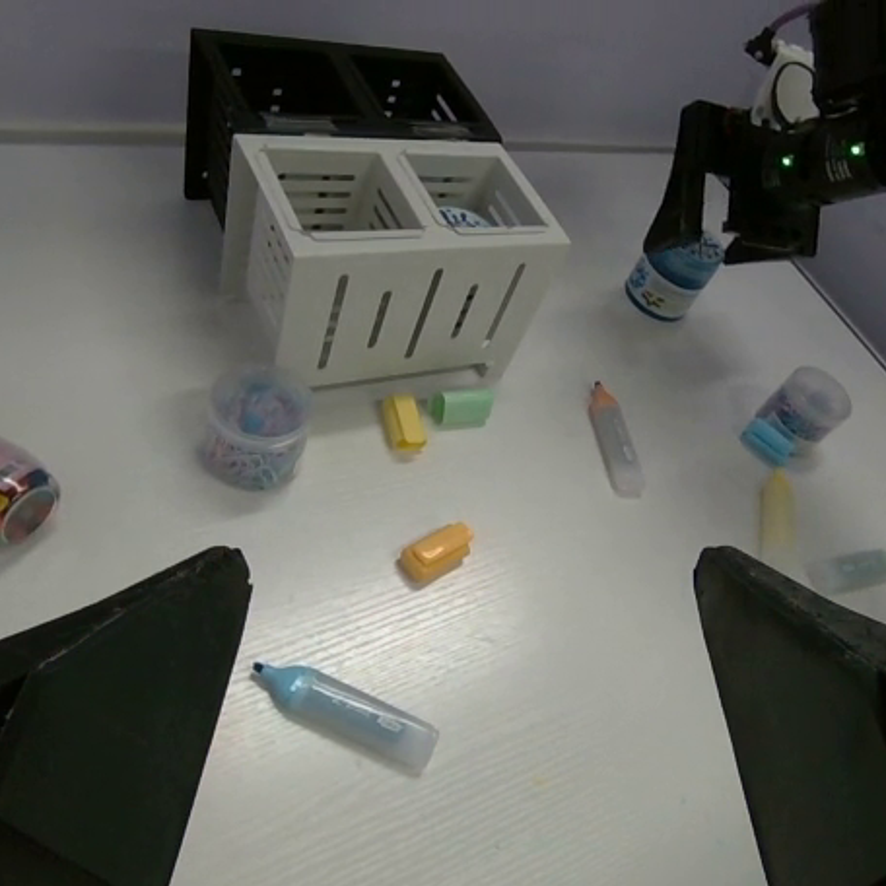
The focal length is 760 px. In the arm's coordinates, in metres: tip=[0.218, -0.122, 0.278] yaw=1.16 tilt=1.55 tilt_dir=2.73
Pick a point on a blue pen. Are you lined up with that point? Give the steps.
Blue pen: at (306, 694)
Spot straight below the gripper: (290, 854)
Offset right in the image ≈ -0.005 m (as if seen from straight overhead; perspective puts the point's pixel right of the landing spot)
Offset up in the image ≈ 0.072 m
Image right, in the arm's axes = (cos(yaw), sin(yaw)) = (cos(1.16), sin(1.16)) = (0.399, 0.917)
Image up, in the arm's axes = (-sin(yaw), cos(yaw)) = (-0.917, 0.399)
Move = offset right × image right + offset up × image up = -0.005 × (0.399, 0.917) + 0.072 × (-0.917, 0.399) = (-0.068, 0.024) m
Target = tip + move = (0.218, -0.122) + (-0.068, 0.024) = (0.150, -0.098) m
Length of the move = √((-0.068)² + 0.024²) = 0.072 m
Lined up (within 0.02 m)? 0.072 ≥ 0.02, so no
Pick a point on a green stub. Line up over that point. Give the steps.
Green stub: at (457, 408)
Spot straight below the gripper: (290, 854)
Offset right in the image ≈ 0.065 m
Offset up in the image ≈ 0.287 m
Image right, in the arm's axes = (cos(yaw), sin(yaw)) = (cos(1.16), sin(1.16)) = (0.399, 0.917)
Image up, in the arm's axes = (-sin(yaw), cos(yaw)) = (-0.917, 0.399)
Move = offset right × image right + offset up × image up = 0.065 × (0.399, 0.917) + 0.287 × (-0.917, 0.399) = (-0.237, 0.174) m
Target = tip + move = (0.218, -0.122) + (-0.237, 0.174) = (-0.019, 0.052) m
Length of the move = √((-0.237)² + 0.174²) = 0.294 m
Already lined up (within 0.02 m)? 0.294 ≥ 0.02, so no
